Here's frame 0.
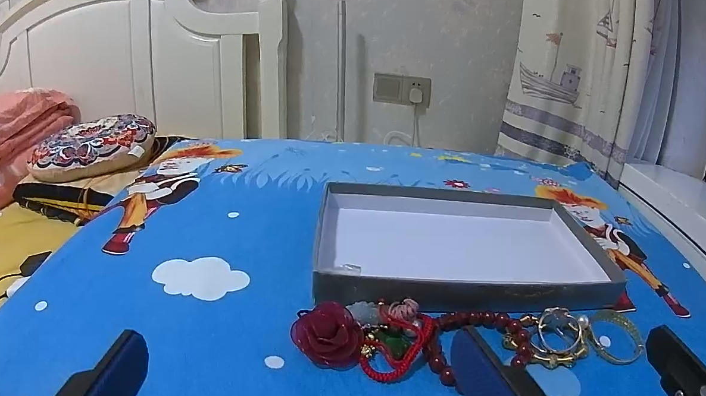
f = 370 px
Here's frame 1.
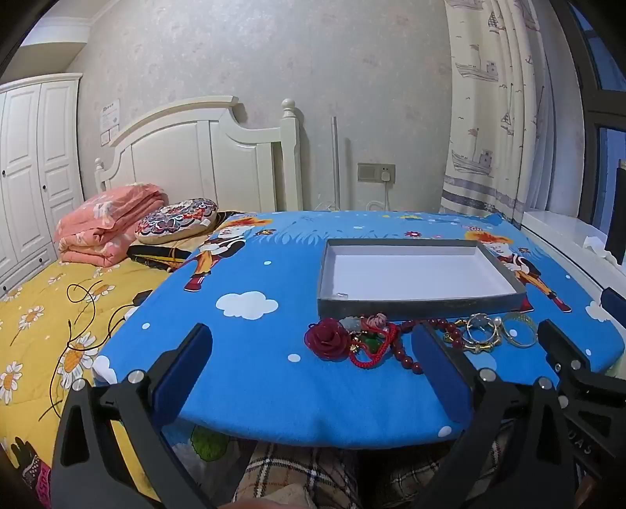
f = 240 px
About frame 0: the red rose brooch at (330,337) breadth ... 0.049 m
